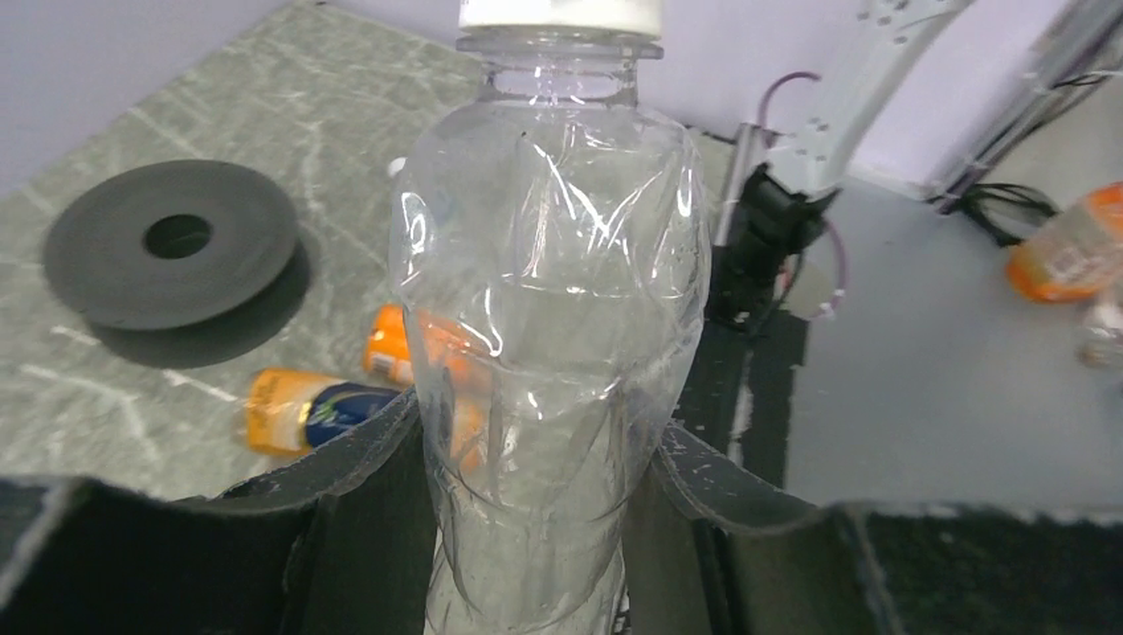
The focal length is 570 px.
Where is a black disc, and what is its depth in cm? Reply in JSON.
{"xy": [170, 245], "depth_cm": 51.8}
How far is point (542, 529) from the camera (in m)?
0.096
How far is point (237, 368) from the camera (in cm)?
50.8
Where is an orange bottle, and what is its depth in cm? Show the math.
Location: (1066, 263)
Opposite edges: (1056, 217), (1103, 286)
Size in pixels = sqrt((1103 - 1056)^2 + (286 - 217)^2) = 83 px
Real size: about 9.7 cm
Distance = focal length * real size / size in pixels = 570 * 9.7 / 83 = 66.6 cm
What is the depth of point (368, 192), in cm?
65.8
